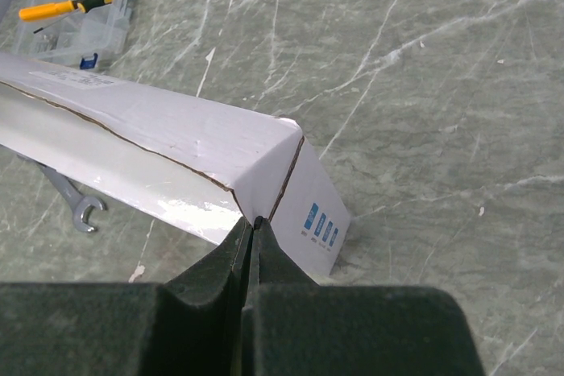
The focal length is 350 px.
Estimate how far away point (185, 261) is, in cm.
39.5
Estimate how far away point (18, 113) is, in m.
0.232
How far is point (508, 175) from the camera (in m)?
0.312
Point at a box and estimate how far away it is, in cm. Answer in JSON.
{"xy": [205, 162], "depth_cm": 13.9}
